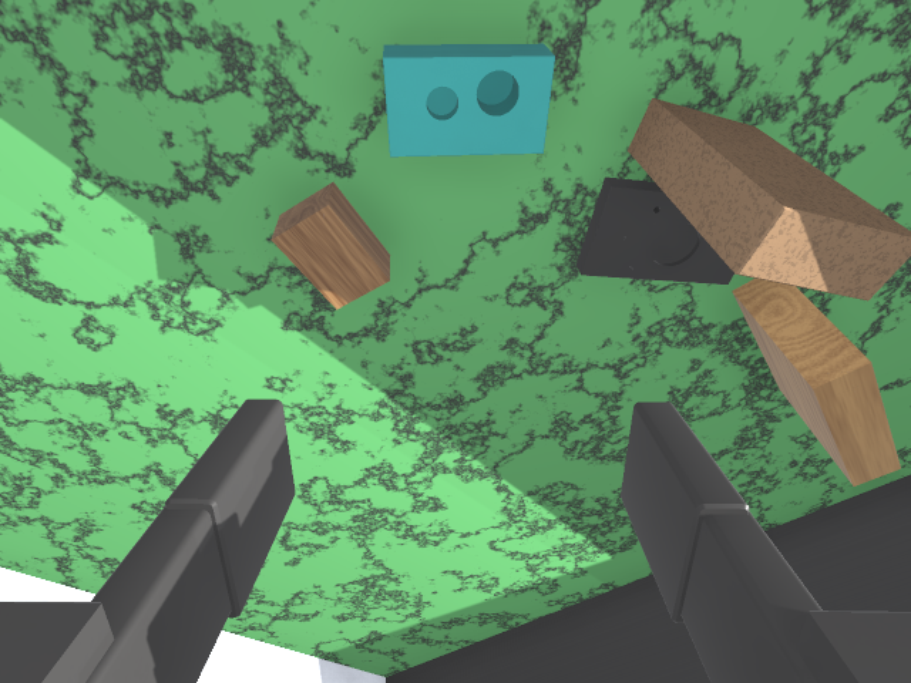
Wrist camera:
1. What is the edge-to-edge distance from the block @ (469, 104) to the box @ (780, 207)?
5.9 cm
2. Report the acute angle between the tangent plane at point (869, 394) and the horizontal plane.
0°
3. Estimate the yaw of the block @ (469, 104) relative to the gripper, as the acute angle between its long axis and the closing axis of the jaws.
1°
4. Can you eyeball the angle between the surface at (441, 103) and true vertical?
90°
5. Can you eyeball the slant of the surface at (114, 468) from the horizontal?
0°
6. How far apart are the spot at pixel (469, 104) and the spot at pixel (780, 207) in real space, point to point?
15.2 cm
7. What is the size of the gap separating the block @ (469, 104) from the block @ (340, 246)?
4.4 cm
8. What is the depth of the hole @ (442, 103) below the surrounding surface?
0.8 cm
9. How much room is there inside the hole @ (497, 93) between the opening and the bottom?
1.9 cm
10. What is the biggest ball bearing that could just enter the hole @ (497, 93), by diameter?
2.2 cm
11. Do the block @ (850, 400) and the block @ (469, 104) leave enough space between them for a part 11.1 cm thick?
yes
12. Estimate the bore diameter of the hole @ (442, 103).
1.6 cm
